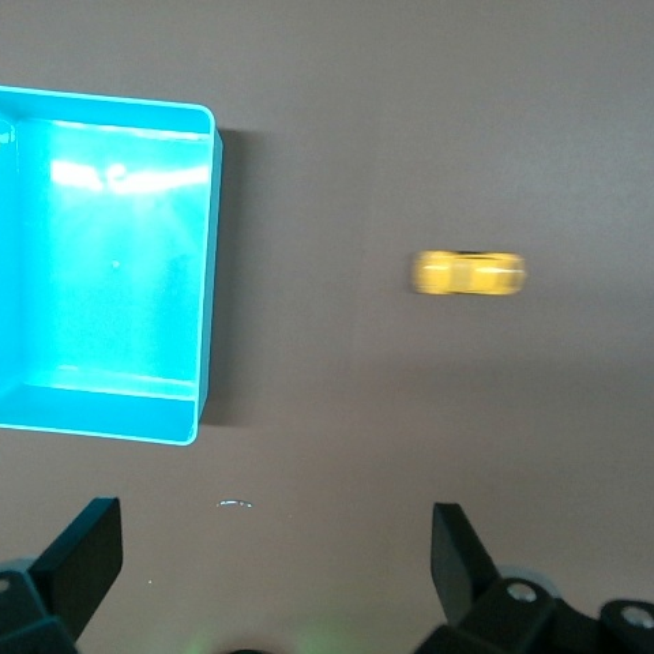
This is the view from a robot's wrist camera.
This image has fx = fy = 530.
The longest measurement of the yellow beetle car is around 12.7 cm.
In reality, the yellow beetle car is 4.5 cm wide.
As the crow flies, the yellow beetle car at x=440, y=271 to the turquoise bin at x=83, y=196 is 39.9 cm.
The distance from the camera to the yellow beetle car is 58.0 cm.
